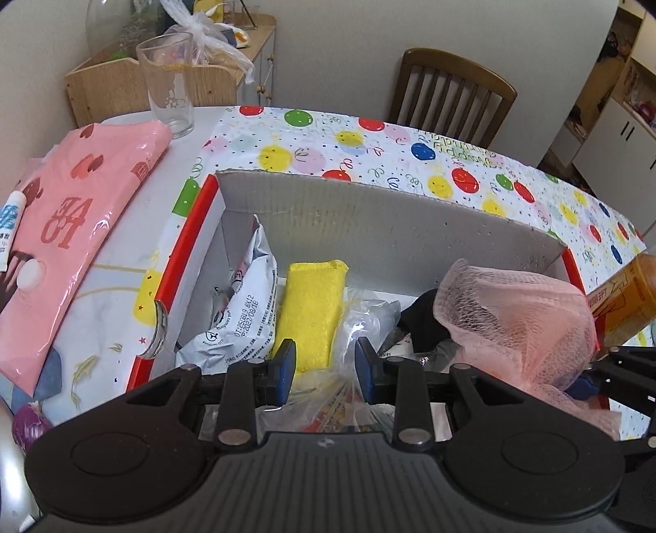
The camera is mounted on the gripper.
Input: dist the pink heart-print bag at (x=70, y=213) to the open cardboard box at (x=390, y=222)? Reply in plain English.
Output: Looks like 13.0 inches.
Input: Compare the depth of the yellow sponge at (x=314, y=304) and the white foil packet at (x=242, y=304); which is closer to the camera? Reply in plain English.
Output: It looks like the white foil packet is nearer.
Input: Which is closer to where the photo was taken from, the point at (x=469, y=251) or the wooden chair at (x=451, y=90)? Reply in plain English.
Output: The point at (x=469, y=251) is nearer the lens.
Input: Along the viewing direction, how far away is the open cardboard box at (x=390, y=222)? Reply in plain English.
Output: The depth is 7.9 inches.
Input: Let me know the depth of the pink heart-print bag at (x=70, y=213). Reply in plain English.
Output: Roughly 9.7 inches from the viewpoint.
